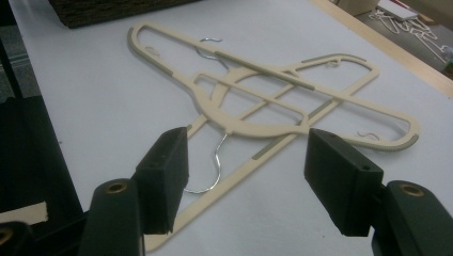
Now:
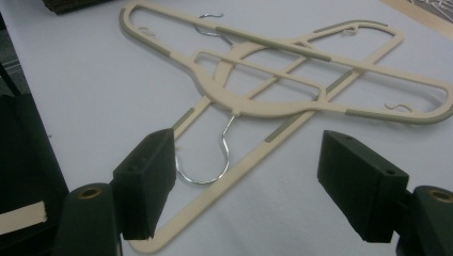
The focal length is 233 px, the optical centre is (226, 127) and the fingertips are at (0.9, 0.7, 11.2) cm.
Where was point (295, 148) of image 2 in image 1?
[278, 166]
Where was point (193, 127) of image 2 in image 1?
[190, 142]
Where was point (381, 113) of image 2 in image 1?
[354, 140]
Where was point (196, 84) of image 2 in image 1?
[194, 103]
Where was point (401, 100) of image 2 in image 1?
[371, 129]
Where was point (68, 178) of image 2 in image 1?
[77, 181]
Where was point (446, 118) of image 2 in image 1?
[407, 147]
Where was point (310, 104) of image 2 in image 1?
[293, 127]
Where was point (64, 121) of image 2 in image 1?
[74, 129]
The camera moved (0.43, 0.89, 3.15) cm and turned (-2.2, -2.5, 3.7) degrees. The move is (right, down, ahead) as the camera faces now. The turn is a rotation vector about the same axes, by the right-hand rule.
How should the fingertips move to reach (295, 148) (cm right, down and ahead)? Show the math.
In image 1: (278, 166)
Lens distortion: small
Without the rotation = (278, 166) rotated by (2.2, 2.5, -3.7) degrees = (291, 153)
Disparity in y = 153 − 148 = 5 px, too small to triangulate
Depth ≈ 22.0 cm
Right of the camera = (x − centre x) × depth / focal length = (295 − 226) × 22.0 / 233 = 6.5 cm
Down from the camera = (y − centre y) × depth / focal length = (148 − 127) × 22.0 / 233 = 2.0 cm
Offset = (right, down, depth) − fingertips = (6.5, 2.0, 22.0) − (0.9, 0.7, 11.2) = (5.6, 1.3, 10.8) cm
Between the fingers? no
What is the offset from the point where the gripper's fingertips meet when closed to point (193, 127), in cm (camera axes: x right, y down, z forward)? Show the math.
In image 1: (190, 142)
Lens distortion: small
Without the rotation = (190, 142) rotated by (2.2, 2.5, -3.7) degrees = (201, 135)
Disparity in x = 201 − 193 = 8 px, too small to triangulate
Depth ≈ 22.6 cm
Right of the camera = (x − centre x) × depth / focal length = (193 − 226) × 22.6 / 233 = -3.2 cm
Down from the camera = (y − centre y) × depth / focal length = (127 − 127) × 22.6 / 233 = 0.0 cm
Offset = (right, down, depth) − fingertips = (-3.2, 0.0, 22.6) − (0.9, 0.7, 11.2) = (-4.1, -0.7, 11.4) cm
Between the fingers? no
